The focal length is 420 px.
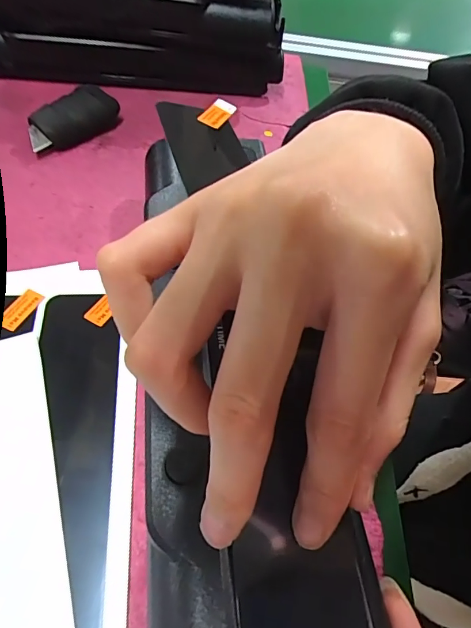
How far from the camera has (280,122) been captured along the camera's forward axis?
324 millimetres

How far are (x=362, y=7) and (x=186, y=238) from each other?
1.029m

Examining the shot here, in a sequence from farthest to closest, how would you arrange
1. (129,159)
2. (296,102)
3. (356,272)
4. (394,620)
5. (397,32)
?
(397,32), (296,102), (129,159), (394,620), (356,272)

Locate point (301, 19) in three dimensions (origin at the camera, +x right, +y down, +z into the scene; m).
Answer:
(0.147, -0.656, 0.937)

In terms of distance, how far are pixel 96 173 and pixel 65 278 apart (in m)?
0.089

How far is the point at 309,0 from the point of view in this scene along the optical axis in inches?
34.52

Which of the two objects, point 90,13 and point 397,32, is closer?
point 90,13

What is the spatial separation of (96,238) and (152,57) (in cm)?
16.8

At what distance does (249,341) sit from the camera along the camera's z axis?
9.1 cm

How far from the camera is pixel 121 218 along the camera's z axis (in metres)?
0.245

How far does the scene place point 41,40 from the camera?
0.294 m

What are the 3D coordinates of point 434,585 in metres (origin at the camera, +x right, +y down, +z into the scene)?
(0.130, 0.177, 0.275)

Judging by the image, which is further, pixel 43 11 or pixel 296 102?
pixel 296 102

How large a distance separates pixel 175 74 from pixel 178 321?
0.951 ft

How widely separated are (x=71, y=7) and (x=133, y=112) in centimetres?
7.2

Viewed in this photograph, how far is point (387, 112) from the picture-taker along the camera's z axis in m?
0.162

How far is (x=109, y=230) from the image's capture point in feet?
0.776

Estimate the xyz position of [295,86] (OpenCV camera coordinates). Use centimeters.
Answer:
(5.1, -19.3, 35.8)

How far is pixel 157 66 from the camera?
1.030ft

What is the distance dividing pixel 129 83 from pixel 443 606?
42.1 cm

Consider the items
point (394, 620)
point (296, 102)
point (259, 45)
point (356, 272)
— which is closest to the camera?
point (356, 272)

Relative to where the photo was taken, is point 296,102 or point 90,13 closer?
point 90,13

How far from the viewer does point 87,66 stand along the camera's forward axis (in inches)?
12.20
